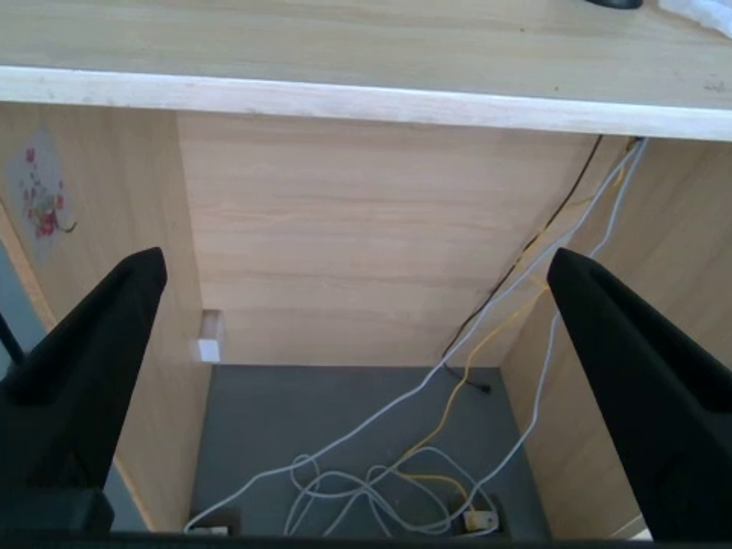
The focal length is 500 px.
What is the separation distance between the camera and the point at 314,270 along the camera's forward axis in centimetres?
102.5

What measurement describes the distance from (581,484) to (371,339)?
510mm

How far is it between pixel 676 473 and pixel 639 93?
9.72 inches

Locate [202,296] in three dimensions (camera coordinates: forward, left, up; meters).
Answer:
(1.039, 0.339, -0.048)

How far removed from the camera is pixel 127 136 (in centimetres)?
54.8

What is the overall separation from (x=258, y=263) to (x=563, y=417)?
68.5 cm

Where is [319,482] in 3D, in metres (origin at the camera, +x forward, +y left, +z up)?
(1.077, 0.099, -0.446)

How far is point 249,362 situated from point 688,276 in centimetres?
89.3

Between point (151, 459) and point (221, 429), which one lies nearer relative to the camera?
point (151, 459)

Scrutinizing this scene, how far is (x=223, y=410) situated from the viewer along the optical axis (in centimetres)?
114.1

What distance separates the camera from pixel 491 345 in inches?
49.37

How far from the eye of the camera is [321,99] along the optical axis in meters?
0.246

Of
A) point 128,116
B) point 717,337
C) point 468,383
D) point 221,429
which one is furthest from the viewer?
point 468,383

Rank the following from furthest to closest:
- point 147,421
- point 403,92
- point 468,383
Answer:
1. point 468,383
2. point 147,421
3. point 403,92

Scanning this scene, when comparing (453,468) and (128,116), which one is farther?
(453,468)

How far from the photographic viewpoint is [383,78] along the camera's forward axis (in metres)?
0.258

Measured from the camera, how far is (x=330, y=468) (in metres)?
1.100

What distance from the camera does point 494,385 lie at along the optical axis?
129.3 centimetres

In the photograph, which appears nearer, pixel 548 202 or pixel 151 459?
pixel 151 459

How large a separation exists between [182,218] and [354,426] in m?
0.624

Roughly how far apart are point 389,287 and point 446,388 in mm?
342

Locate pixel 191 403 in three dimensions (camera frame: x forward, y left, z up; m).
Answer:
(0.967, 0.339, -0.252)

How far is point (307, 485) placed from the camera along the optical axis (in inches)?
42.02
